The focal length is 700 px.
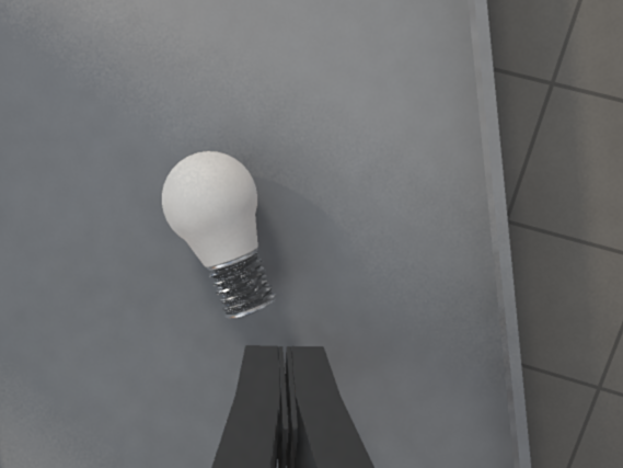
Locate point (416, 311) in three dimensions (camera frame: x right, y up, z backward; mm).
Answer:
(27, -20, -181)

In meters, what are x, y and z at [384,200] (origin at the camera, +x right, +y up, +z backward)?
(0.018, 0.009, -0.177)

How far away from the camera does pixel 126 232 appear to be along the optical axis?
0.608ft

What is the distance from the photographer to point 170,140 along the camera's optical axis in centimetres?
18.0

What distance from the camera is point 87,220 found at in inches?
7.31

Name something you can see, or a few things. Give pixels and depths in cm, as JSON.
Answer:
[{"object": "bulb", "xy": [220, 227], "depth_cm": 16.1}, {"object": "tray", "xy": [83, 257], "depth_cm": 18.8}]

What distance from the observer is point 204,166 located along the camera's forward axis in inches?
6.32

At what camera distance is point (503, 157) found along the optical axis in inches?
6.92

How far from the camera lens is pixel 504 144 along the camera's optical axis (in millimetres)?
175

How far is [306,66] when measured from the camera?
17.3 centimetres

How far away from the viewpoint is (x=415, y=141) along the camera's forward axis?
0.571ft

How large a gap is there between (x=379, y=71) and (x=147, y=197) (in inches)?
2.67

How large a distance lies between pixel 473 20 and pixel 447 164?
0.112 ft

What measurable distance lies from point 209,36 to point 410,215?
0.067 metres

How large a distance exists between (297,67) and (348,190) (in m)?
0.033
